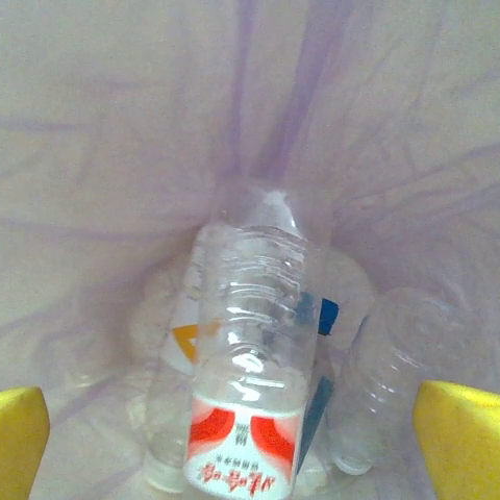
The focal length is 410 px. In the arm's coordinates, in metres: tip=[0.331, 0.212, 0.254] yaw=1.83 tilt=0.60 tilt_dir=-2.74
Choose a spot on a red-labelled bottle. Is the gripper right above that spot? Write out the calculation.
Red-labelled bottle: at (251, 365)
Where the gripper would land: (252, 353)
Offset right in the image ~ 0.000 m
Offset up in the image ~ -0.005 m
Image right, in the arm's axes = (cos(yaw), sin(yaw)) = (cos(1.83), sin(1.83)) = (-0.256, 0.967)
Image up, in the arm's axes = (-sin(yaw), cos(yaw)) = (-0.967, -0.256)
Move = offset right * image right + offset up * image up = 0.000 * (-0.256, 0.967) + (-0.005) * (-0.967, -0.256) = (0.005, 0.001) m
New position = tip + move = (0.331, 0.212) + (0.005, 0.001) = (0.336, 0.213) m
Distance to move = sqrt(0.005**2 + 0.001**2) = 0.005 m
Lined up (within 0.02 m)? 0.005 < 0.02, so yes
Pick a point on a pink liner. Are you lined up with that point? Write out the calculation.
Pink liner: at (100, 156)
Where the gripper would land: (252, 353)
Offset right in the image ~ -0.050 m
Offset up in the image ~ 0.080 m
Image right, in the arm's axes = (cos(yaw), sin(yaw)) = (cos(1.83), sin(1.83)) = (-0.256, 0.967)
Image up, in the arm's axes = (-sin(yaw), cos(yaw)) = (-0.967, -0.256)
Move = offset right * image right + offset up * image up = -0.050 * (-0.256, 0.967) + 0.080 * (-0.967, -0.256) = (-0.065, -0.069) m
New position = tip + move = (0.331, 0.212) + (-0.065, -0.069) = (0.266, 0.143) m
Distance to move = sqrt((-0.065)**2 + (-0.069)**2) = 0.095 m
Lined up (within 0.02 m)? 0.095 >= 0.02, so no
